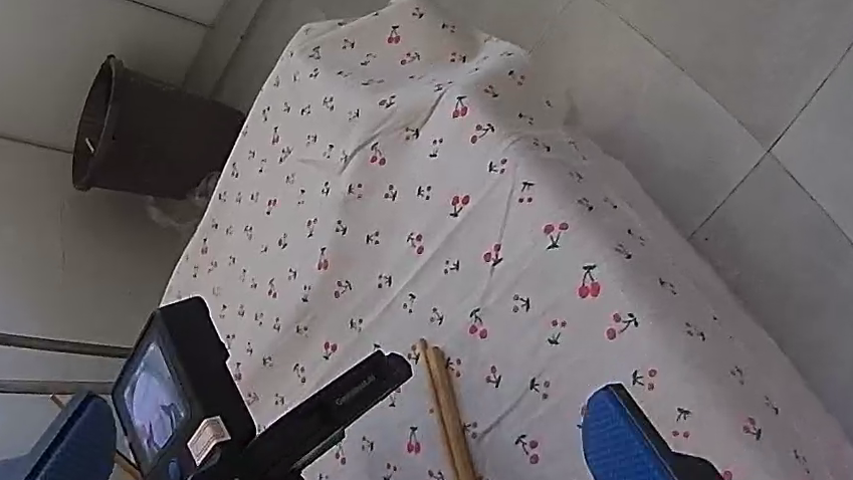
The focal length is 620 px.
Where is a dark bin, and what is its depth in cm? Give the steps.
Location: (152, 139)
Endpoints: (129, 191), (175, 87)
Size in the image = √((175 - 129)² + (191 - 87)²) = 114 px
True size ≈ 21.3 cm
Distance from the camera = focal length · true size / size in the image = 620 · 21.3 / 114 = 115.8 cm
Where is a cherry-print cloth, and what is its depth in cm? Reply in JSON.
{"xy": [403, 188], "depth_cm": 42.4}
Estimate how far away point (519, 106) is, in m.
0.399
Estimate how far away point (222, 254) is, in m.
0.608
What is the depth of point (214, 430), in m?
0.249
